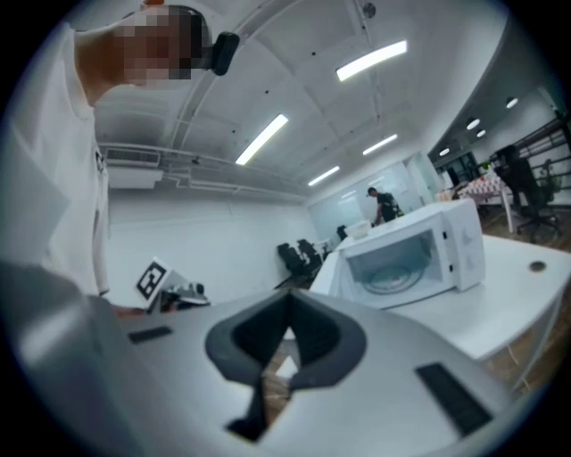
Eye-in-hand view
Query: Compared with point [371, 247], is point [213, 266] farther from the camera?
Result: yes
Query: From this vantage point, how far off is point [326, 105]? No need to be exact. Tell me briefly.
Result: 9 ft from the camera.
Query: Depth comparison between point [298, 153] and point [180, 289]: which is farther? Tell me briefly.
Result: point [298, 153]
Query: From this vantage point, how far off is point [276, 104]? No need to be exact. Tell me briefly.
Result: Somewhere near 7 ft.
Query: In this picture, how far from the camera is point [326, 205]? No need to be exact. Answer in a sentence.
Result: Its depth is about 19 ft.
